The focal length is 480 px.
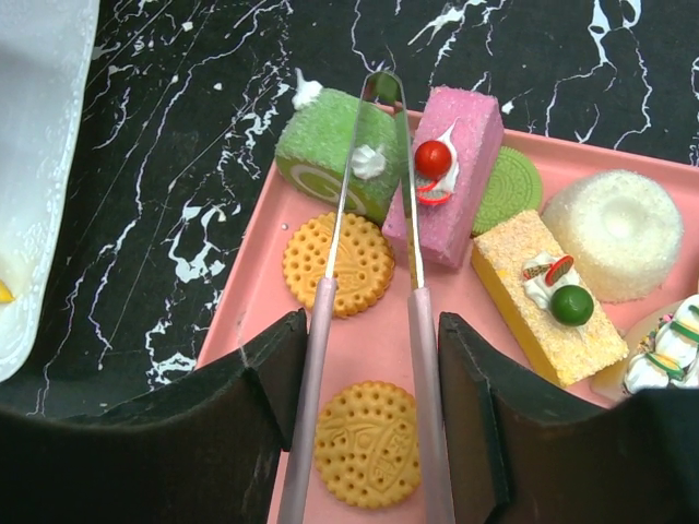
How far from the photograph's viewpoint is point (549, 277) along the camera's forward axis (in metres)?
0.162

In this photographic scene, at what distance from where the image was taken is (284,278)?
0.725 ft

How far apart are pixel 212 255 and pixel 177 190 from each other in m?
0.042

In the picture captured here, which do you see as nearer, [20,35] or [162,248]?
[162,248]

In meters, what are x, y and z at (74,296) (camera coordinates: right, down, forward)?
(-0.134, 0.017, 0.244)

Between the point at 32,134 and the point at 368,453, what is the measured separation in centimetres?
24.8

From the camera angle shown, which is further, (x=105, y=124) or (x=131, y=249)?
(x=105, y=124)

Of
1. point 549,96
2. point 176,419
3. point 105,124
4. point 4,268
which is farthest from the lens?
point 105,124

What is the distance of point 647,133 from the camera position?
213 mm

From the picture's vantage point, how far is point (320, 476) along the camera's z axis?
0.195m

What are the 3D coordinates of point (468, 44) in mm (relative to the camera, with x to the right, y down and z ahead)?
(63, -115, 245)

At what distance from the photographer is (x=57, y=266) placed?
0.251 m

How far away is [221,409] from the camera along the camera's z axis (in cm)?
7.7

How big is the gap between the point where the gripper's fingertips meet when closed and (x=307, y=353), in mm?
23

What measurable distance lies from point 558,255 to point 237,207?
0.153 meters

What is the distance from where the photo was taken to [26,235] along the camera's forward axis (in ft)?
0.833

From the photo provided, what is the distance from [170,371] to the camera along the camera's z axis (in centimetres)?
22.4

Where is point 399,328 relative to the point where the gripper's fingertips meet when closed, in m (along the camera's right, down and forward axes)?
(0.016, 0.010, 0.056)

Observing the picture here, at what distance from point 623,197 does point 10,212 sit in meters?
0.295

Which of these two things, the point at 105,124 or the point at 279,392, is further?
the point at 105,124

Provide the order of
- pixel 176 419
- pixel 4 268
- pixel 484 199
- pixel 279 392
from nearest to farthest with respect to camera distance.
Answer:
pixel 176 419 → pixel 279 392 → pixel 484 199 → pixel 4 268

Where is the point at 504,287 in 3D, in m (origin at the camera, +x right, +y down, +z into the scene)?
(0.058, 0.010, 0.172)

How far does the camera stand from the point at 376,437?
185mm

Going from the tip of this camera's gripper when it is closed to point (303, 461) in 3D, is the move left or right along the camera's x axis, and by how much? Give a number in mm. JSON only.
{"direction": "left", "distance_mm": 18}

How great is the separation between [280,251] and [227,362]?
12.6cm

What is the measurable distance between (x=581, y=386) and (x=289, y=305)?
0.129 m

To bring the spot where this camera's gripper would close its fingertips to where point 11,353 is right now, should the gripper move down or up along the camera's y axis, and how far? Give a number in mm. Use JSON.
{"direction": "down", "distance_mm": 21}
